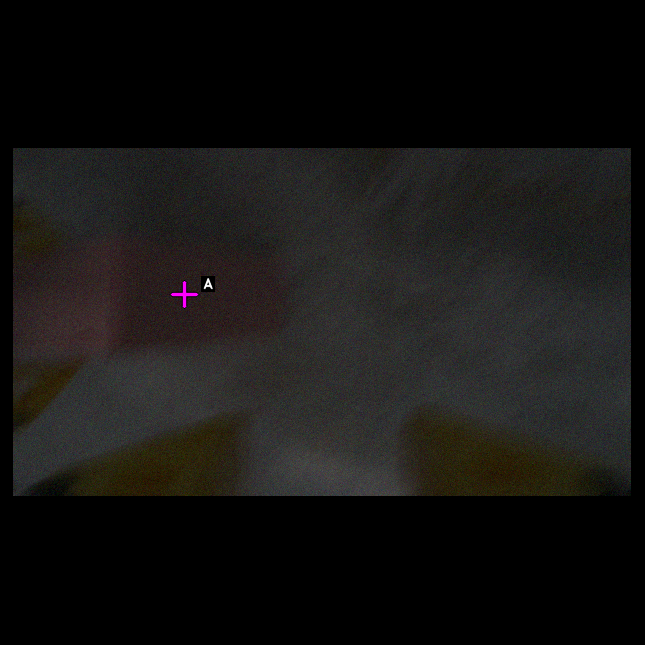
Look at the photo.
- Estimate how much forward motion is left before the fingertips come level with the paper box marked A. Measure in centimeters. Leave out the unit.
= 8.0
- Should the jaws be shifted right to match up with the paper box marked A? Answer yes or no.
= no
